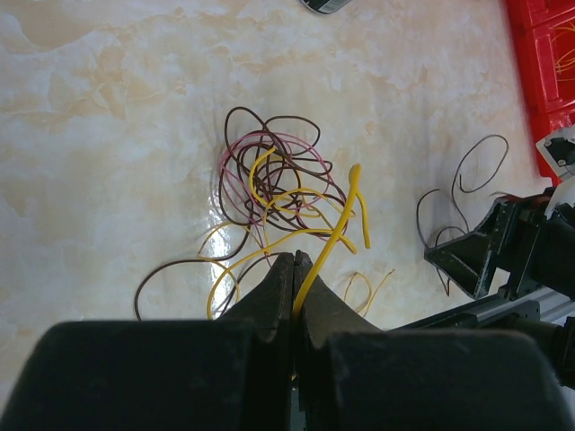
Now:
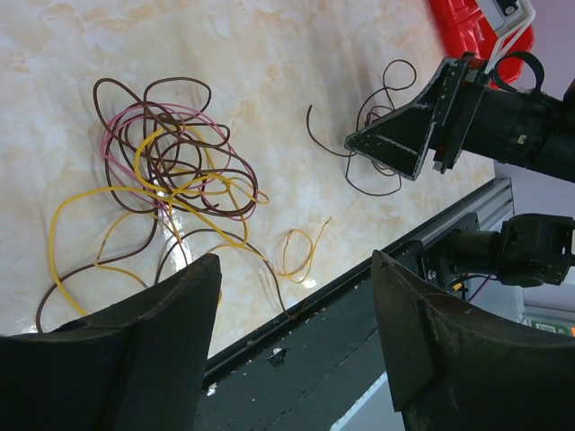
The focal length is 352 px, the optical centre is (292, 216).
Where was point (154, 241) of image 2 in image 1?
[242, 252]
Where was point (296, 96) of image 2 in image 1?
[386, 152]
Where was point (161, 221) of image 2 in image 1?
[252, 235]
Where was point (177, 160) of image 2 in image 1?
[276, 186]
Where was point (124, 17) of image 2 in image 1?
[263, 63]
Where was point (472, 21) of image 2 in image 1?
[564, 112]
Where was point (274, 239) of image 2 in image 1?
[339, 277]
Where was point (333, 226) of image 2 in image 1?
[395, 279]
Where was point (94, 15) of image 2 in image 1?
[242, 58]
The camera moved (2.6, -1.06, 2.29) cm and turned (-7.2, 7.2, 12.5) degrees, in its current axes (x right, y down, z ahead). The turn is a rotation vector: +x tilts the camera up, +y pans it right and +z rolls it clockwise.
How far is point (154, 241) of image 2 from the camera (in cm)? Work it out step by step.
In image 1: (242, 252)
Lens distortion: small
Without the rotation = (242, 252) rotated by (7.2, -7.2, -12.5) degrees = (201, 223)
Parallax in x = 201 - 154 = 47 px
Pixels from centre = 201 - 292 = -91 px
Depth = (focal length * move right - pixels from centre * move ahead) / parallax = (352 * 2.6 - (-91) * 2.29) / 47 = (915.2 - (-208.39)) / 47 = 1123.59 / 47 = 23.9 cm
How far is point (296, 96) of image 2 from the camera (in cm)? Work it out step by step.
In image 1: (386, 152)
Lens distortion: small
Without the rotation = (386, 152) rotated by (7.2, -7.2, -12.5) degrees = (322, 93)
Parallax in x = 322 - 296 = 26 px
Pixels from centre = 322 - 292 = 30 px
Depth = (focal length * move right - pixels from centre * move ahead) / parallax = (352 * 2.6 - 30 * 2.29) / 26 = (915.2 - 68.7) / 26 = 846.5 / 26 = 32.6 cm
